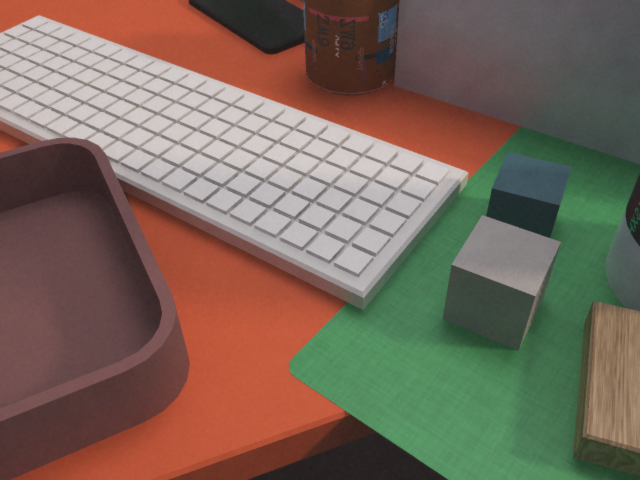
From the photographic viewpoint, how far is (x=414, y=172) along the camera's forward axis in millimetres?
430

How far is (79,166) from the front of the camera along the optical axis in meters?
0.427

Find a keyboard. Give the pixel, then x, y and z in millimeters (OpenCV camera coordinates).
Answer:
[229,157], at (-60, -55, 441)

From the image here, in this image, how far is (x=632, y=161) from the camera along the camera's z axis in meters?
0.456

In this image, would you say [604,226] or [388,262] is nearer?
[388,262]

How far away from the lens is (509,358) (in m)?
0.340

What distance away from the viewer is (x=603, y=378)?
1.003 ft

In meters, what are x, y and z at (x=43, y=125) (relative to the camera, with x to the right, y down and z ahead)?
(-0.198, -0.082, 0.474)

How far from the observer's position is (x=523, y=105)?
1.569 ft

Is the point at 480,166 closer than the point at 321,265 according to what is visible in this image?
No

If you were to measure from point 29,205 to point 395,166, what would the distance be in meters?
0.240

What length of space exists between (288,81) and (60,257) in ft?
0.793

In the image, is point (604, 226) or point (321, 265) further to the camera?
point (604, 226)

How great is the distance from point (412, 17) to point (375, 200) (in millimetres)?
166

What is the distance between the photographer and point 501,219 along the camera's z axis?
1.281 ft

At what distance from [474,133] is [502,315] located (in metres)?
0.192

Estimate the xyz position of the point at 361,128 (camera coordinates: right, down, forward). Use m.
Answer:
(0.031, -0.083, 0.493)

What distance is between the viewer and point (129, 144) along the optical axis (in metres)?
0.458
